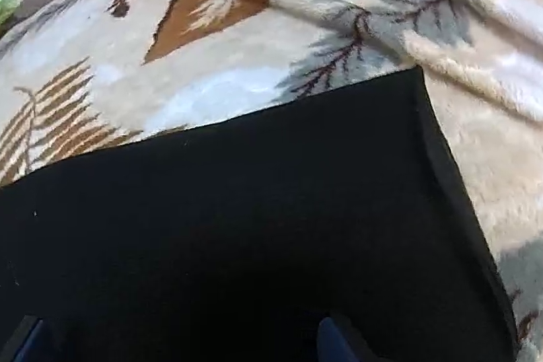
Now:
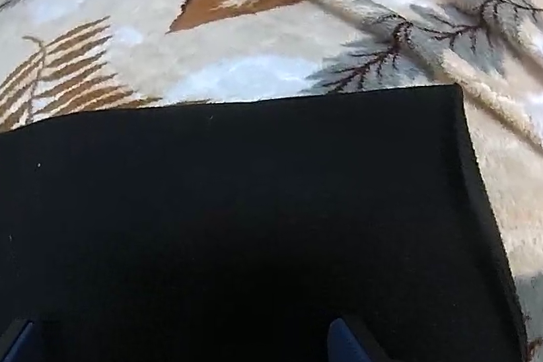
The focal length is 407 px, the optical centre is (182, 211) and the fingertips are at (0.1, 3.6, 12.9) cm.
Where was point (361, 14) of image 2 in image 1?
[320, 12]
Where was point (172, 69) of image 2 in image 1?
[148, 99]
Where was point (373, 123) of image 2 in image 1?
[340, 121]
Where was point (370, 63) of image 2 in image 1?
[335, 60]
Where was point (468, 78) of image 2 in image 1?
[432, 56]
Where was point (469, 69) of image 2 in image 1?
[432, 46]
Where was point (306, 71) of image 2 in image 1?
[274, 80]
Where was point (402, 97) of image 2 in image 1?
[365, 90]
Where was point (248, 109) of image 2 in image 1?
[221, 129]
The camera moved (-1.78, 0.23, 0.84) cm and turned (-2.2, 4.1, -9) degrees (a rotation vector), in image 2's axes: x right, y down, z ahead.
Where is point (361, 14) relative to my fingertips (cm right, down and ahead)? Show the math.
Same point in image 1: (320, 12)
Lens distortion: too large to triangulate
Estimated depth ≈ 17.7 cm
Right of the camera ≈ 9.2 cm
Down from the camera ≈ -10.2 cm
From the fingertips = (right, down, depth) - fingertips = (9.2, -10.2, 17.7) - (0.1, 3.6, 12.9) = (9.1, -13.8, 4.8) cm
If I closed now, would that point be between the fingertips? no
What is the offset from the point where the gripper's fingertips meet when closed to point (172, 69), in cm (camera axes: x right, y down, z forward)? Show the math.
Same point in image 1: (148, 99)
Lens distortion: small
Without the rotation = (148, 99) rotated by (2.2, -4.1, 9) degrees = (138, 75)
Disparity in x = 138 - 172 = -34 px
Pixels from centre = 138 - 182 = -44 px
Depth = (focal length · move right - pixels from centre · move ahead) / disparity = (407 · (-1.78) - (-44) · 0.84) / (-34) = (-724.46 - (-36.96)) / (-34) = -687.5 / (-34) = 20.2 cm
Right of the camera ≈ -0.6 cm
Down from the camera ≈ -7.4 cm
From the fingertips = (right, down, depth) - fingertips = (-0.6, -7.4, 20.2) - (0.1, 3.6, 12.9) = (-0.7, -11.0, 7.3) cm
If I closed now, would that point be between the fingertips? no
